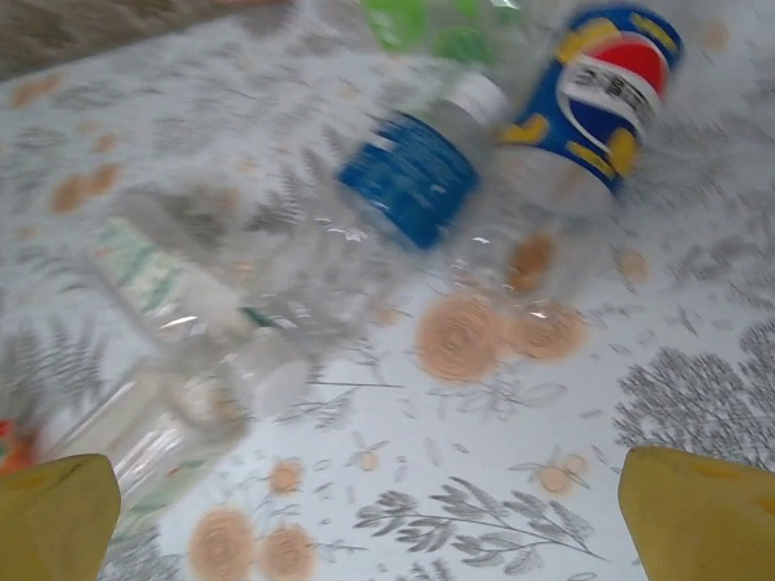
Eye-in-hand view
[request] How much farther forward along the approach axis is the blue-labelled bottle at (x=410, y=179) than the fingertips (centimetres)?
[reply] 16.1
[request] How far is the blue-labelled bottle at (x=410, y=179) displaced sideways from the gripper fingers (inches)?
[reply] right 0.9
